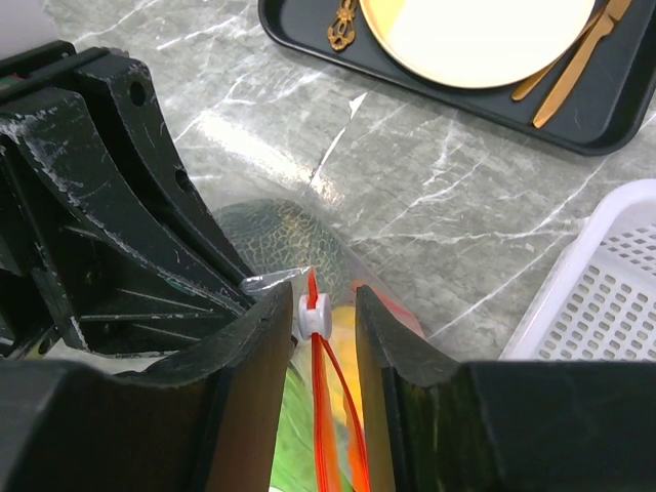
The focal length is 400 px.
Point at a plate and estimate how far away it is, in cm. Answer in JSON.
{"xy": [458, 43], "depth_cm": 35.5}
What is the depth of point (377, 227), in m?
0.368
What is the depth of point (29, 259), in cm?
11.9
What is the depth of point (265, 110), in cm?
37.5
